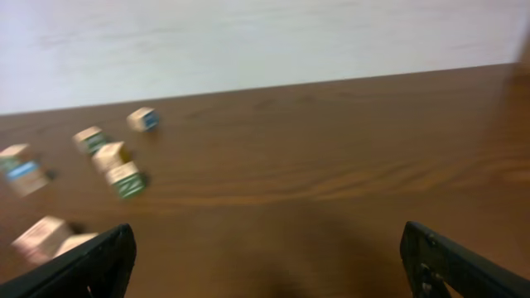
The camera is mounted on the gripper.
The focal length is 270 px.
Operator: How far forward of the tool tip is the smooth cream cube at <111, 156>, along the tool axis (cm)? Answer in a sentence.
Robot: Moving straight along its axis, the tool tip reaches the level of the smooth cream cube at <111, 156> after 26.6 centimeters.
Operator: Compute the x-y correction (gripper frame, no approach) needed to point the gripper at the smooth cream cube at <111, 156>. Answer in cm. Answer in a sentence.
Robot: The alignment correction needed for the smooth cream cube at <111, 156> in gripper coordinates is 21.6 centimeters left and 9.8 centimeters down.
